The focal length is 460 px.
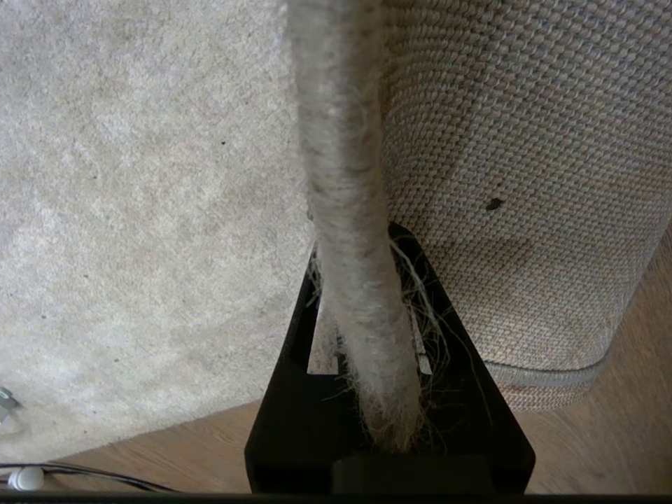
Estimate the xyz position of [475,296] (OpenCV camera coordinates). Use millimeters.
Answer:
(52, 17, 172)

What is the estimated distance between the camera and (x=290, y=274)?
355 mm

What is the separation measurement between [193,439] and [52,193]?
0.40 meters

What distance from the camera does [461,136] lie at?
13.8 cm

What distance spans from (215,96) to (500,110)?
0.594ft

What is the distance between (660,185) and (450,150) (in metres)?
0.08

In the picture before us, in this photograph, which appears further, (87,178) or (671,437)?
(671,437)

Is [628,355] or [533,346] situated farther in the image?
[628,355]

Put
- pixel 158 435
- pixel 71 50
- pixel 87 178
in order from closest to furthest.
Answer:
pixel 71 50, pixel 87 178, pixel 158 435

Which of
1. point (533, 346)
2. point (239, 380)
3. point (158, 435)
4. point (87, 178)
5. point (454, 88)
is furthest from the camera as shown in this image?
point (158, 435)

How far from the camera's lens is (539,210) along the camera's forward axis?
0.15 meters

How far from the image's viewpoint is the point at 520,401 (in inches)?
8.20

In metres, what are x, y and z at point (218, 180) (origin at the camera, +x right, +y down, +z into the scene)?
(-0.079, -0.048, 0.303)

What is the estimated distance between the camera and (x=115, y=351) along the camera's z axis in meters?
0.47

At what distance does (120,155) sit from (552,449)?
50.3cm

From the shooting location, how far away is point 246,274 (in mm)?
362

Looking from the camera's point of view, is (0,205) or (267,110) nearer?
(267,110)

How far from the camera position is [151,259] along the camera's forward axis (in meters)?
0.36

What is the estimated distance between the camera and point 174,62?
25.1 cm

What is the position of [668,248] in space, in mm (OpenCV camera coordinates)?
(220, -2, 305)

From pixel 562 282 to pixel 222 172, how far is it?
0.696 feet

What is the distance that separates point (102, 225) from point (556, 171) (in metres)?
0.32

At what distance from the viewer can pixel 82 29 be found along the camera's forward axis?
9.62 inches
